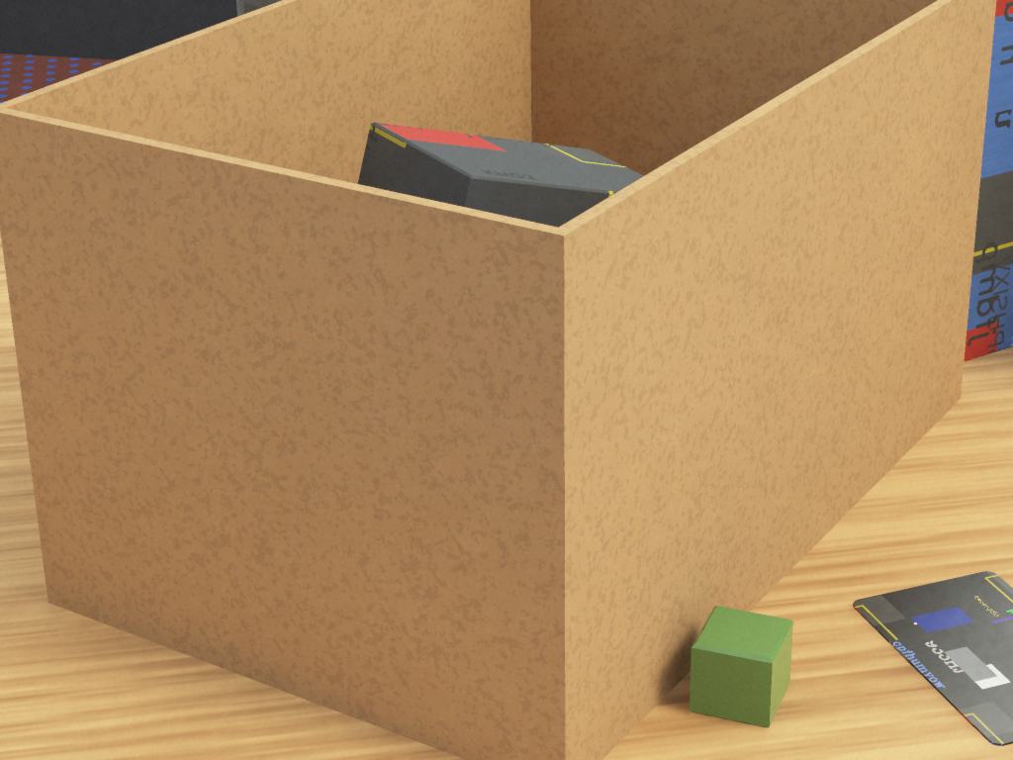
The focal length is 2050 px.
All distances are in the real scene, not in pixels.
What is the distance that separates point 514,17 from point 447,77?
51 millimetres

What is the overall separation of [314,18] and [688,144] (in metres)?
0.178

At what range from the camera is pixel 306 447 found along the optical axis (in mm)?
583

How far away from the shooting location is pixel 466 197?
635mm

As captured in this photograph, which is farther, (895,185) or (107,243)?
(895,185)

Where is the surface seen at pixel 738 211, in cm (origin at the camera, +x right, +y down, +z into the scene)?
(6.7, -4.9, 58.9)

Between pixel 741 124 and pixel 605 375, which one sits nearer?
pixel 605 375

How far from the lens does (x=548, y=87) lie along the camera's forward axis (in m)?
0.852

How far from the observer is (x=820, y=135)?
627 millimetres

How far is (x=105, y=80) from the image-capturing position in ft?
2.094

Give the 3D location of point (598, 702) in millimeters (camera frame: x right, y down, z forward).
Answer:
(26, 92, 582)

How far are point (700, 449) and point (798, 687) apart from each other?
8.3 cm

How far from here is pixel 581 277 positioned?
0.517 metres

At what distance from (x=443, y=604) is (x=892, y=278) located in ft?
0.738

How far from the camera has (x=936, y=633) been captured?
2.133 feet

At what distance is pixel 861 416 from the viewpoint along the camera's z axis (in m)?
0.713

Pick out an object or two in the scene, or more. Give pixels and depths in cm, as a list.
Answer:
- cube [741, 666]: 60.0 cm

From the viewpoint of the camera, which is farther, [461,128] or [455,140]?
[461,128]
